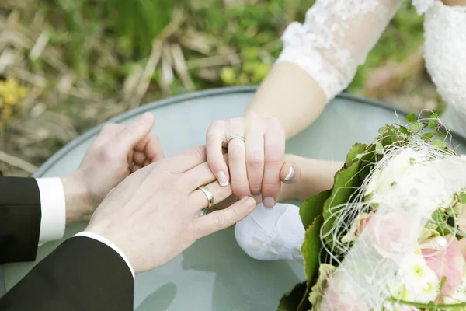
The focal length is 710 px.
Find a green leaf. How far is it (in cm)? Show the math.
Location: (339, 198)
Edge pixels: (325, 242), (355, 162)
Span in the image = sqrt((355 - 325)**2 + (242 - 162)**2) = 85 px
Real span ~ 8.5 cm
Depth = focal length * real span / span in the image = 710 * 8.5 / 85 = 71.0 cm
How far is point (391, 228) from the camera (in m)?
0.653
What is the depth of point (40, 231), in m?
0.947
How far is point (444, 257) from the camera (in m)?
0.656
